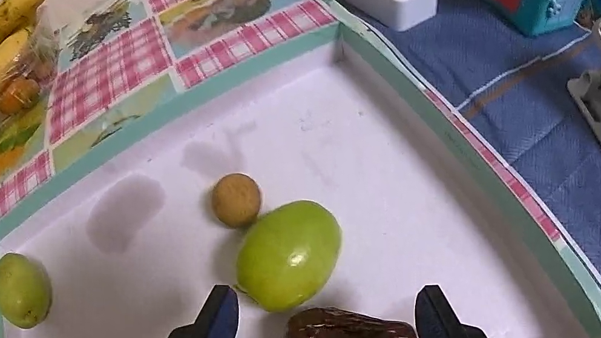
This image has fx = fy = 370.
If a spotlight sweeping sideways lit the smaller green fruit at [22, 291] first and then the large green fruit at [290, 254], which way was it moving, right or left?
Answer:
right
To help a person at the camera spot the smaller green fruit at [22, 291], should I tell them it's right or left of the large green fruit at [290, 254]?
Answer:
left
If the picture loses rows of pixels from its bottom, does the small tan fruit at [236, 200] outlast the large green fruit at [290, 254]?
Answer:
yes
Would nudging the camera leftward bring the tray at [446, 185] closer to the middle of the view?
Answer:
no
